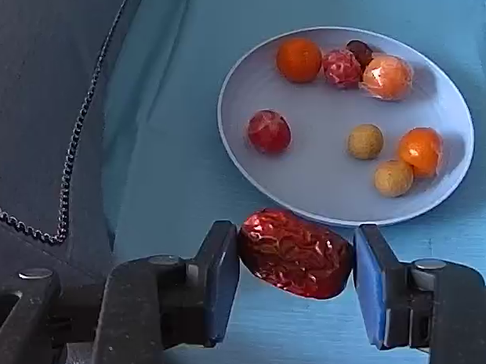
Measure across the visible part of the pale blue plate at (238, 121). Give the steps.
Physical size: about 19.8 cm
Edge pixels: (218, 127), (472, 127)
Size in the image = 472 - 218 = 254 px
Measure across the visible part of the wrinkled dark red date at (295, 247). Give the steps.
Physical size: about 1.8 cm
Edge pixels: (278, 289), (307, 221)
Size in the image = sqrt((307 - 278)^2 + (289 - 221)^2) = 74 px
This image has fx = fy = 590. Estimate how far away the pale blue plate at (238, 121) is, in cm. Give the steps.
Distance = focal length * physical size / size in the image = 590 * 19.8 / 254 = 46.0 cm
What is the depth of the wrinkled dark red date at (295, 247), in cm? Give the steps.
Distance = focal length * physical size / size in the image = 590 * 1.8 / 74 = 14.4 cm
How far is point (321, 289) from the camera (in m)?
0.135
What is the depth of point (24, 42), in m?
0.329
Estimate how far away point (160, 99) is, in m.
0.452
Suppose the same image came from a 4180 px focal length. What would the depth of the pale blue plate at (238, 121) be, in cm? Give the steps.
Distance = focal length * physical size / size in the image = 4180 * 19.8 / 254 = 325.8 cm
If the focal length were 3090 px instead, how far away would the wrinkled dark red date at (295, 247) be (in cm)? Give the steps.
Distance = focal length * physical size / size in the image = 3090 * 1.8 / 74 = 75.2 cm
